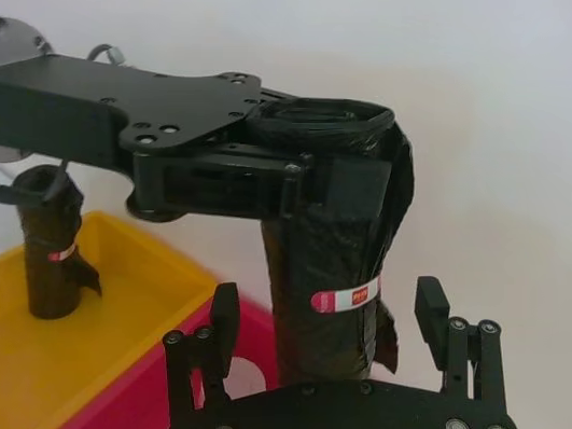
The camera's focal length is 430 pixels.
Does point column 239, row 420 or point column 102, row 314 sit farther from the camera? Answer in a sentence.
Seen from the camera, of point column 239, row 420 and point column 102, row 314 the further one is point column 102, row 314.
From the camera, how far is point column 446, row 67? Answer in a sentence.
In camera coordinates, point column 446, row 67 has a depth of 0.251 m.
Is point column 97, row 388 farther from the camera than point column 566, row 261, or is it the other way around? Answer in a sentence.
For point column 97, row 388 versus point column 566, row 261, the deeper object is point column 97, row 388.
